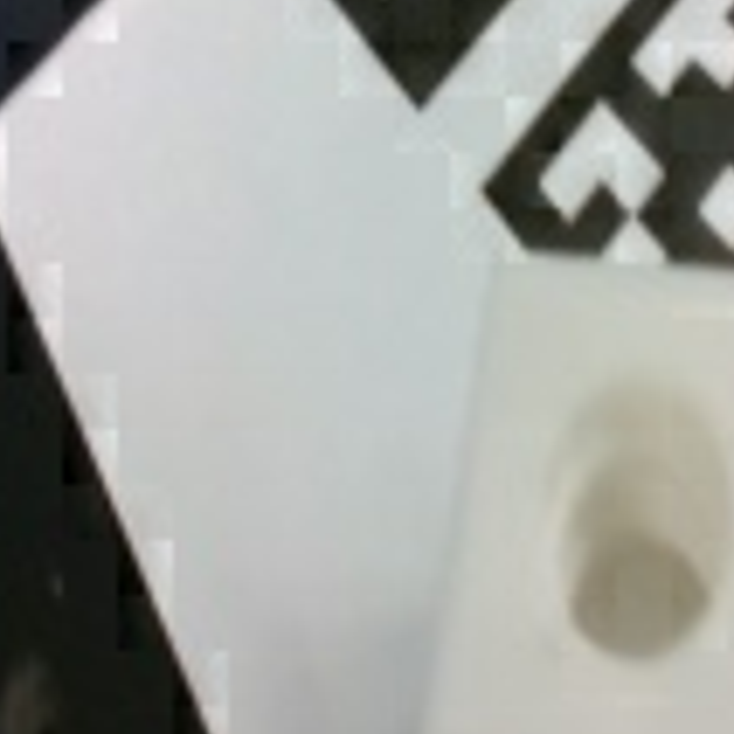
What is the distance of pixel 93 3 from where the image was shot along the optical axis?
0.191 m

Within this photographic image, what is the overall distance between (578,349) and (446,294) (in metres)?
0.049

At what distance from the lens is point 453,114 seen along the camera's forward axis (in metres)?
0.157

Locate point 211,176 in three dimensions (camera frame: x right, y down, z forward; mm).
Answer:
(-23, -16, 166)

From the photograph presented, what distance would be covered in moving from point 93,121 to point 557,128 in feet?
0.247

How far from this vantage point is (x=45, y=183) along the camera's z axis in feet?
0.575

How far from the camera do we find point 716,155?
0.141 m

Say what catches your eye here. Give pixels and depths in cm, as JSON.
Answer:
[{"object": "white chair block", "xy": [654, 543], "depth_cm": 9.6}, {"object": "marker board", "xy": [231, 231], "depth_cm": 16.0}]

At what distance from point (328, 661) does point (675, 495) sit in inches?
1.90

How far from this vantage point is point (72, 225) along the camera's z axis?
6.69 inches

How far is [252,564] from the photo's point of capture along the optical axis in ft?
0.447

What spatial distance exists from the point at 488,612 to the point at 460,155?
0.231 ft

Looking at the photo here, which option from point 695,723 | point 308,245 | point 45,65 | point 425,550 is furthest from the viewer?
point 45,65

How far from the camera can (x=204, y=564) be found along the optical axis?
13.8cm

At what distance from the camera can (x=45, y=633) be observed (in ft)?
0.464

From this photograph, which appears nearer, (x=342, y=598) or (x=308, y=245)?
(x=342, y=598)

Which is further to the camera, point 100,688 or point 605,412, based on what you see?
point 100,688

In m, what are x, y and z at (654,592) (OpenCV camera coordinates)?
(0.025, 0.011, 0.095)
